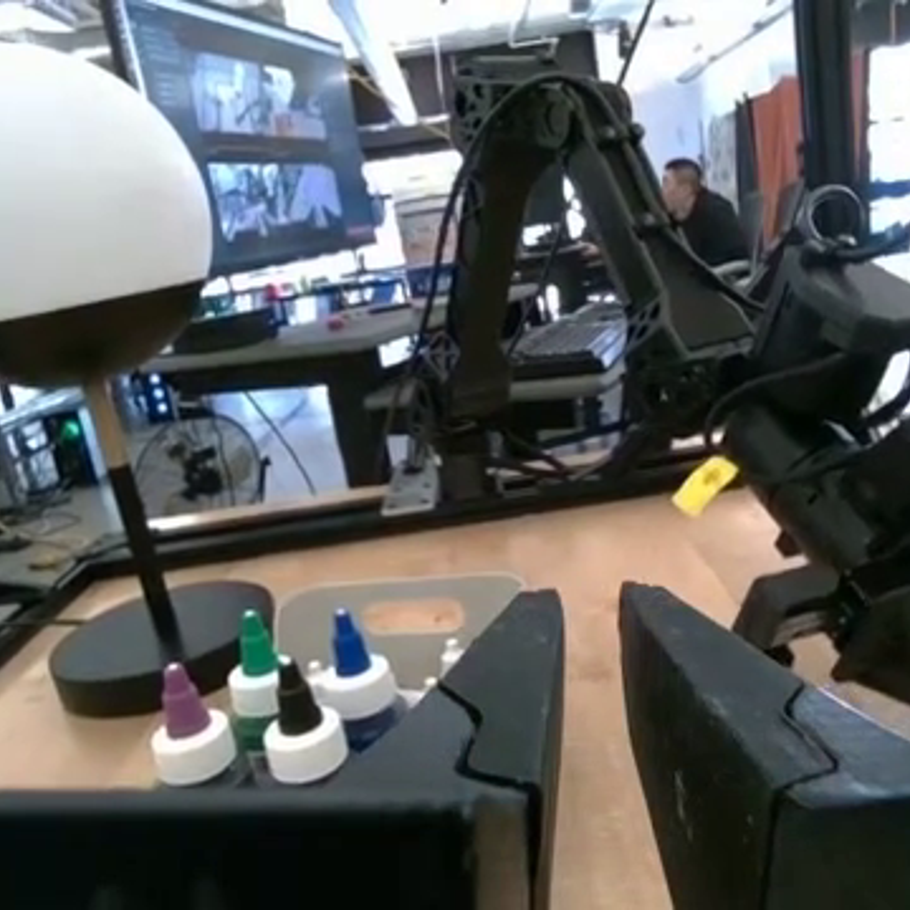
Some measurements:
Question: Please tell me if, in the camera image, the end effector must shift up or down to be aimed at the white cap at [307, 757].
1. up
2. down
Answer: 2.

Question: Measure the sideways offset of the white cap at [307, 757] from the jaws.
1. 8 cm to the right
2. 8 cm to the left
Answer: 2.

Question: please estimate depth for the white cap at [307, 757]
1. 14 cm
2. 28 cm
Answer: 2.

